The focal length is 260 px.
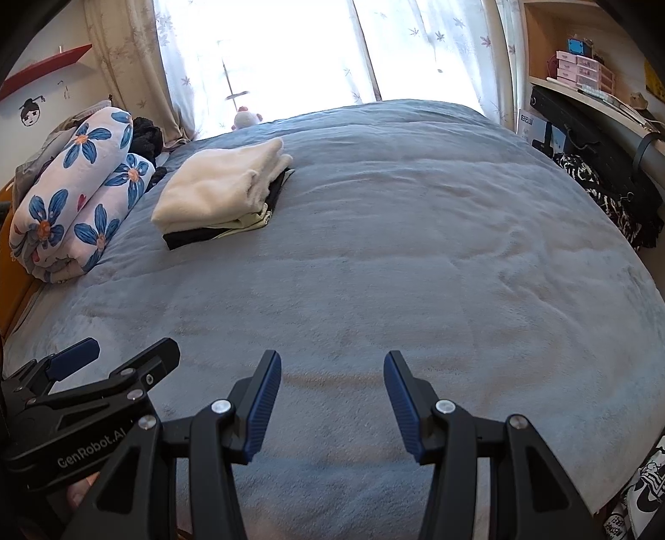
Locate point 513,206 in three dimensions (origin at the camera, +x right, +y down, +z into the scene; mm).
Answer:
(356, -132, 415)

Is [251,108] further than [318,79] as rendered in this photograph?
Yes

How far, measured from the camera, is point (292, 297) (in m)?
0.348

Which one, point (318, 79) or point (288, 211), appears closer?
point (288, 211)

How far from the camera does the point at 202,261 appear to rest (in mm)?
450

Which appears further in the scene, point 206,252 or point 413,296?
point 206,252

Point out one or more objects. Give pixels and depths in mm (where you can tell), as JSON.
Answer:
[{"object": "desk", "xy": [595, 103]}, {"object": "rolled floral quilt", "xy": [76, 196]}, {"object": "blue bed cover", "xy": [395, 272], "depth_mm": 354}]

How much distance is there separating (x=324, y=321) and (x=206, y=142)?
1307mm

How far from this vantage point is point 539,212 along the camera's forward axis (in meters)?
0.393

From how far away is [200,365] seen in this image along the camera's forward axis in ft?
0.943

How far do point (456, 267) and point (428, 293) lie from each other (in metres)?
0.064

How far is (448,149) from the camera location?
0.614 meters

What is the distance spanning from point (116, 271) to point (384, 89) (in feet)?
4.436

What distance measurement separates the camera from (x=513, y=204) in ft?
1.378

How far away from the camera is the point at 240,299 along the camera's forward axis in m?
0.363

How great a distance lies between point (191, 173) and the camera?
1.773 ft

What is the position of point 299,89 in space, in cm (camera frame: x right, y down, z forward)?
(-17.3, -95.6, 112.3)

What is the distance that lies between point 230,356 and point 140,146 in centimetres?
117.5
